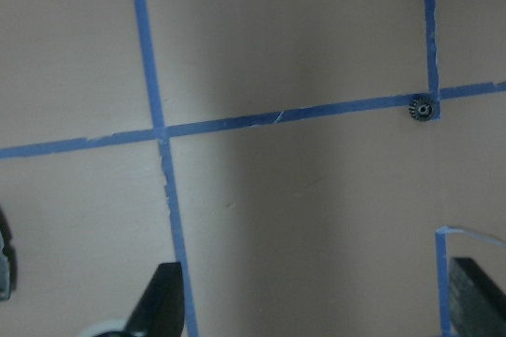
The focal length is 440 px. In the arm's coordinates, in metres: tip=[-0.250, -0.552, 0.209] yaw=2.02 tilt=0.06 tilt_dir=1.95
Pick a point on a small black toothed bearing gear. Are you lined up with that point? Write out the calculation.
Small black toothed bearing gear: at (422, 107)
Where the gripper would land: (278, 148)
Error right in the image ≈ 0.128 m
Error up in the image ≈ 0.034 m
Image right, in the arm's axes = (cos(yaw), sin(yaw)) = (cos(2.02), sin(2.02)) = (-0.434, 0.901)
Image up, in the arm's axes = (-sin(yaw), cos(yaw)) = (-0.901, -0.434)
Move = error right · image right + error up · image up = 0.128 · (-0.434, 0.901) + 0.034 · (-0.901, -0.434) = (-0.086, 0.101) m
Target = tip + move = (-0.250, -0.552) + (-0.086, 0.101) = (-0.336, -0.451) m
Distance to move = √((-0.086)² + 0.101²) = 0.133 m
Lined up (within 0.02 m)? 0.133 ≥ 0.02, so no
